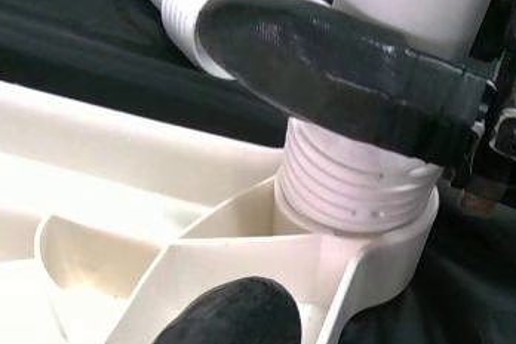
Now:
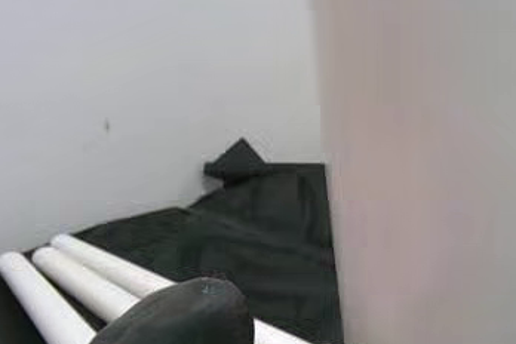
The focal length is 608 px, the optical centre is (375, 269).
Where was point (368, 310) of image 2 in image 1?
moved
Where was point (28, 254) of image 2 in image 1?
out of view
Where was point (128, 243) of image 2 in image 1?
out of view
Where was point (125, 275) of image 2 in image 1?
out of view
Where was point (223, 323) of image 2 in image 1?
on the gripper
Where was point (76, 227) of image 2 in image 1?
out of view
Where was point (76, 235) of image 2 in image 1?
out of view
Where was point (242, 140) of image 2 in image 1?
out of view
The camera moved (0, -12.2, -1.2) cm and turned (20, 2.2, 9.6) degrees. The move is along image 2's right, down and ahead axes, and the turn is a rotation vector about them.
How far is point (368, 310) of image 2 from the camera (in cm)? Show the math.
Same point in image 1: it moved, so can't triangulate
Depth by eye ≈ 8.3 cm
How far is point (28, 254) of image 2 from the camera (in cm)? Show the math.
Same point in image 1: out of view, so can't triangulate
Depth by eye ≈ 67.4 cm
